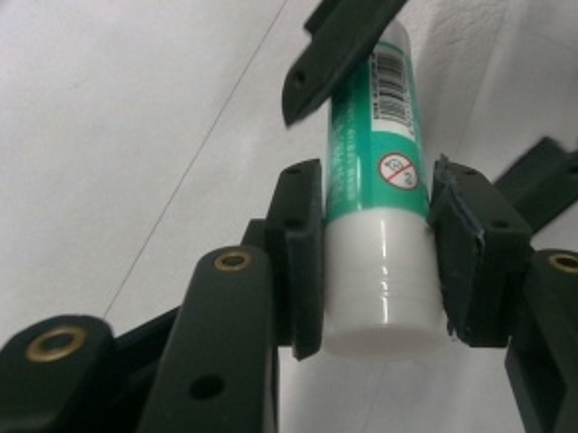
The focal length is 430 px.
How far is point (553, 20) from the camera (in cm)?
20.3
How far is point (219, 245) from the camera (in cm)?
15.2
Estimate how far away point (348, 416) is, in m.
0.141
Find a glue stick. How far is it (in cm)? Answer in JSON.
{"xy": [384, 322], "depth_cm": 7.4}
